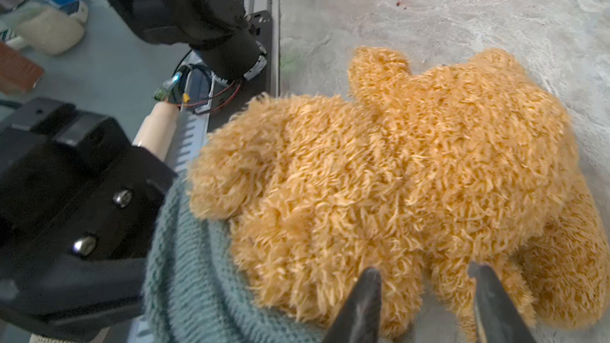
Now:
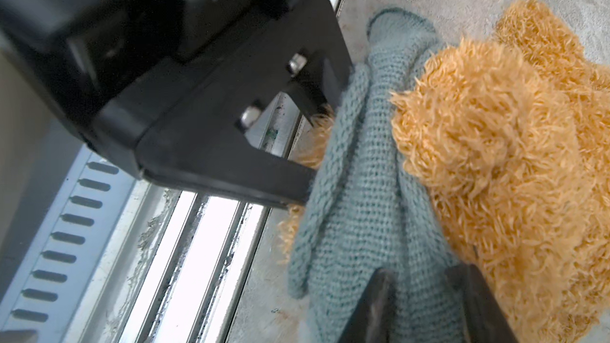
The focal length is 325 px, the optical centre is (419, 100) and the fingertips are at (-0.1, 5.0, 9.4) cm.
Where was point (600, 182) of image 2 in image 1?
[408, 134]
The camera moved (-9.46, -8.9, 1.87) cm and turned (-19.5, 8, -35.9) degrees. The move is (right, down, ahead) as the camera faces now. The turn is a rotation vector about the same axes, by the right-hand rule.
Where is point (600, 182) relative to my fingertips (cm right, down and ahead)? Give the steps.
Same point in image 1: (408, 134)
Lens distortion: small
Without the rotation = (408, 134) rotated by (19.5, -8, 35.9) degrees = (380, 1)
Parallax in x = 380 − 600 = -220 px
Pixels from centre = 380 − 419 = -39 px
Depth = (focal length × move right − pixels from centre × move ahead) / parallax = (325 × (-9.46) − (-39) × 1.87) / (-220) = (-3074.5 − (-72.93)) / (-220) = -3001.57 / (-220) = 13.6 cm
Right of the camera ≈ 7.6 cm
Down from the camera ≈ 3.2 cm
Offset = (right, down, depth) − fingertips = (7.6, 3.2, 13.6) − (-0.1, 5.0, 9.4) = (7.7, -1.8, 4.2) cm
Would closing now pinch that exact spot? no
